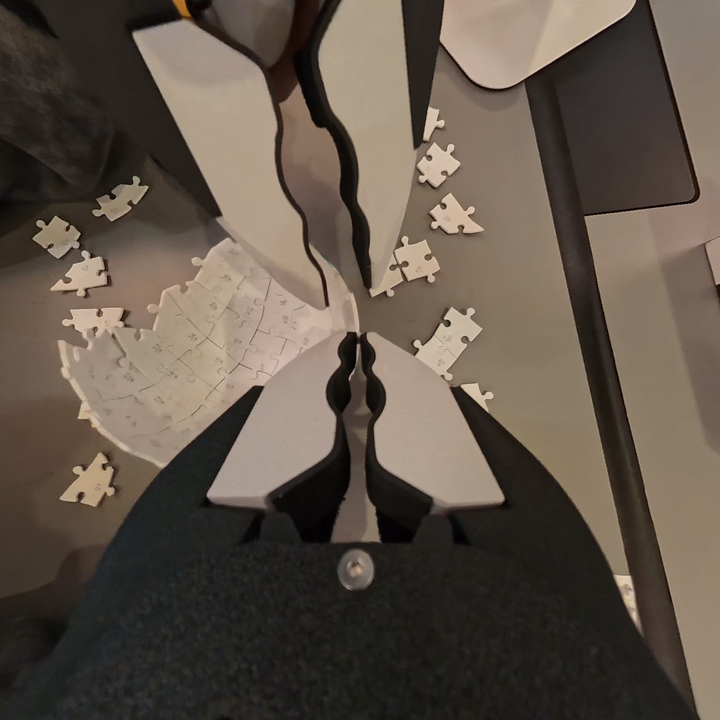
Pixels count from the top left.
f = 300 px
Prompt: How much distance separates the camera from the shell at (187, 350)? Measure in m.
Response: 0.197 m

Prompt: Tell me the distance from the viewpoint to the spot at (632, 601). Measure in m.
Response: 0.206 m

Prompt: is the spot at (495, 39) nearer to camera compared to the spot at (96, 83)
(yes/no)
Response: no

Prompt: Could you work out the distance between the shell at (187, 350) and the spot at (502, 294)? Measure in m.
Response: 0.230 m

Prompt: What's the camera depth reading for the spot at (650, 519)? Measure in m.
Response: 0.212 m

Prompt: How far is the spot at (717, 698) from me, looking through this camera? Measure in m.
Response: 0.198 m

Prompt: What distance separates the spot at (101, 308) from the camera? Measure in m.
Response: 0.236 m

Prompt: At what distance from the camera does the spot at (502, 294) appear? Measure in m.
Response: 0.234 m

